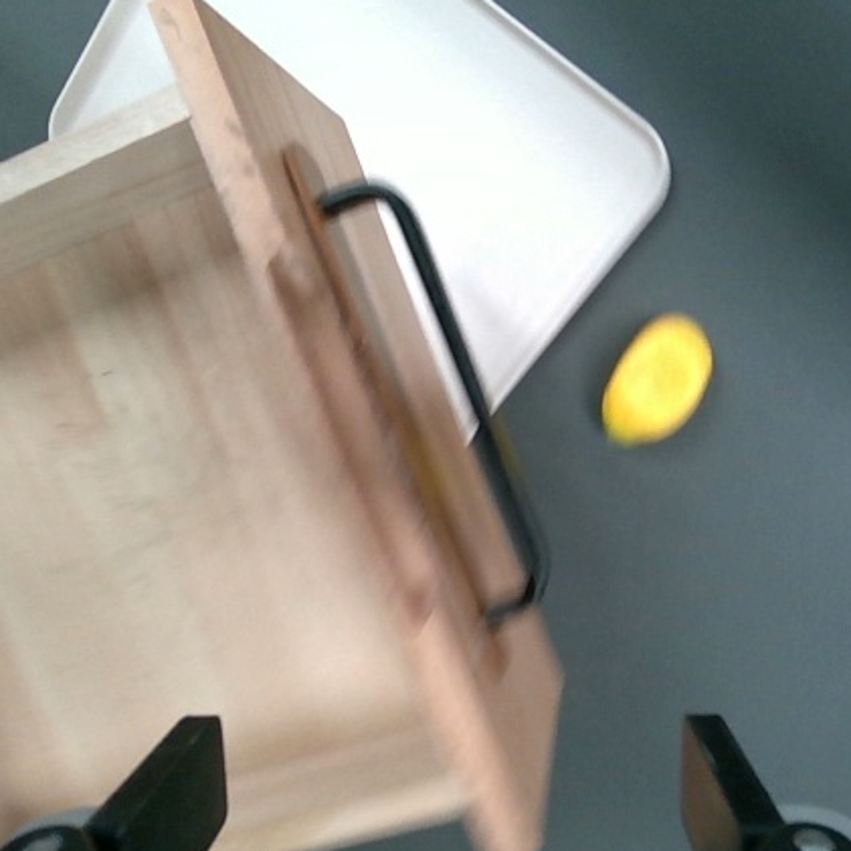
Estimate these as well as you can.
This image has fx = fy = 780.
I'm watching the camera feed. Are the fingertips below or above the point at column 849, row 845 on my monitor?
The fingertips appear above the point at column 849, row 845 in the photo.

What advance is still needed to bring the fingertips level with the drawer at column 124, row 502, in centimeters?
22.0 cm in the pointing direction.

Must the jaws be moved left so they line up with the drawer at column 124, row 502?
Yes

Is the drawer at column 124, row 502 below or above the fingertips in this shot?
In the shot, the drawer at column 124, row 502 is above the fingertips.

